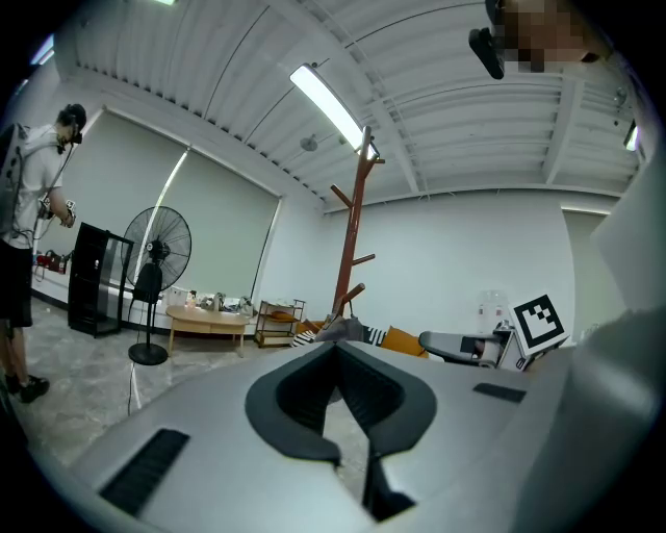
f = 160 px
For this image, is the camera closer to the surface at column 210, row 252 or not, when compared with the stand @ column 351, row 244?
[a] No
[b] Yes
a
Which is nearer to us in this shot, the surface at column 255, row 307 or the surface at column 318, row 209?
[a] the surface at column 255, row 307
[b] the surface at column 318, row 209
a
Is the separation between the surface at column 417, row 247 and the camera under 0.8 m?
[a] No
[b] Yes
a
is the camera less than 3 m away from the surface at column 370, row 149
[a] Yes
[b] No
a
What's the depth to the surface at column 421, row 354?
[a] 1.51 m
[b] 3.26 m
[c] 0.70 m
a
